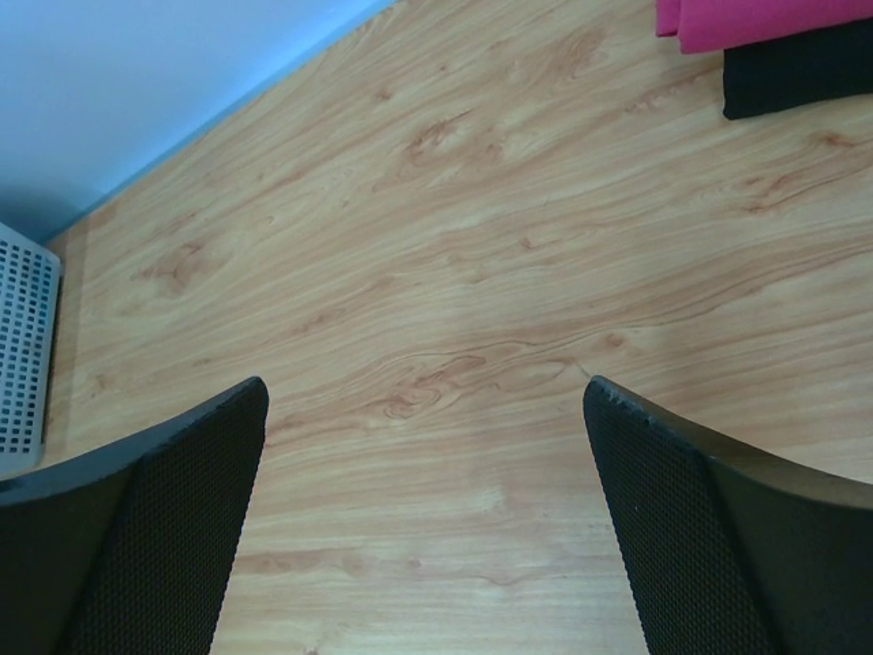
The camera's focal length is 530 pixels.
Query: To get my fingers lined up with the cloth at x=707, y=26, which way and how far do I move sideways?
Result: 11.7 centimeters right
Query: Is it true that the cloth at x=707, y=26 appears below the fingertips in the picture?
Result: no
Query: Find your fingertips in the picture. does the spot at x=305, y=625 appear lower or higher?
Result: lower
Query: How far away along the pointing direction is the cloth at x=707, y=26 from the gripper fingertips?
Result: ~15.6 centimeters
